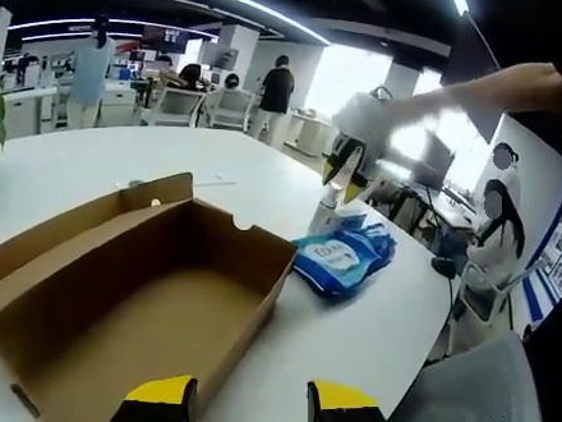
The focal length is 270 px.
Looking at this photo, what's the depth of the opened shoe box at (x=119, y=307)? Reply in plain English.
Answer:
Estimated at 24 centimeters.
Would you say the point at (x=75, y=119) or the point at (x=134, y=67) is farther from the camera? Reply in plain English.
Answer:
The point at (x=134, y=67), I'd say.
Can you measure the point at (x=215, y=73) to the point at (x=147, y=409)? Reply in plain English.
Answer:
Straight line: 383 centimeters.
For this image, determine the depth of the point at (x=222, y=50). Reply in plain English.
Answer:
I'd estimate 314 centimeters.
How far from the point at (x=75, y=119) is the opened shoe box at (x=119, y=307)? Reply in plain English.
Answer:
approx 268 centimeters
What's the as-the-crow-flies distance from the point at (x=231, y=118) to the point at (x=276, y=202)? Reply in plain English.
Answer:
It's about 278 centimeters.
